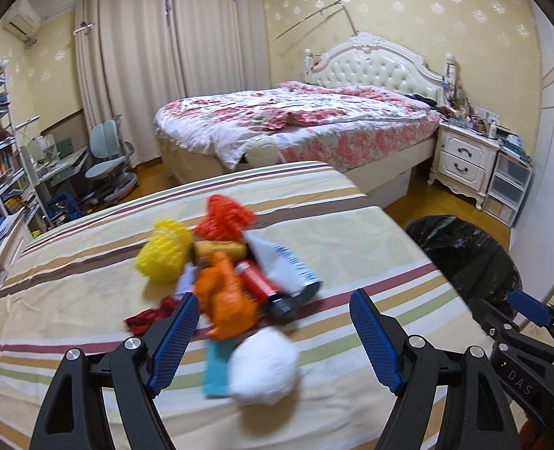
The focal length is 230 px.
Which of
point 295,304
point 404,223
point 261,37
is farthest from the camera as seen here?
point 261,37

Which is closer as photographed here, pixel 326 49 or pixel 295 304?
pixel 295 304

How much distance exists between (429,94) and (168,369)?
2340 millimetres

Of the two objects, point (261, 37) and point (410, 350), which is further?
point (261, 37)

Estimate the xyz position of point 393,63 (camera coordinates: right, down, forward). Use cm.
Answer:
(110.8, -154.5, 160.7)

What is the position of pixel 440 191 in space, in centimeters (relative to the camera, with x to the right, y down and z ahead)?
(131.6, -28.7, 152.0)

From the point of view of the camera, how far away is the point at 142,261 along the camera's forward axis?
0.638 feet

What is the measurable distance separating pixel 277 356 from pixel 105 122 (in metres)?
2.524

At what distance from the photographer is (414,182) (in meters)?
1.634

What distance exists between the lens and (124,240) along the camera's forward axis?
28.6 cm

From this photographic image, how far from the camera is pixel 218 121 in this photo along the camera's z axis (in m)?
0.816

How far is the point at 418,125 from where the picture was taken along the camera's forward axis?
112.8cm

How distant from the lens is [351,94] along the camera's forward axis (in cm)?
168.2

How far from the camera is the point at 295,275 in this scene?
0.188 meters

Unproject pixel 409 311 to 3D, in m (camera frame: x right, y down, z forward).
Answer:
(0.118, 0.075, 0.171)

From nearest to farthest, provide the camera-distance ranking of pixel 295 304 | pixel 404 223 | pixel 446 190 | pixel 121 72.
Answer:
pixel 295 304
pixel 404 223
pixel 446 190
pixel 121 72

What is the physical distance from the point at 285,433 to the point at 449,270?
0.439 meters

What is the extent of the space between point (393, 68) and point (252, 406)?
2489 mm

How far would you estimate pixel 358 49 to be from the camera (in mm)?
1814

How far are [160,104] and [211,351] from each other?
281.2 centimetres

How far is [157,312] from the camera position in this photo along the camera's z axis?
165 mm

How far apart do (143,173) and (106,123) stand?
2.554 ft

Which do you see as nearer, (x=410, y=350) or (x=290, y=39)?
(x=410, y=350)
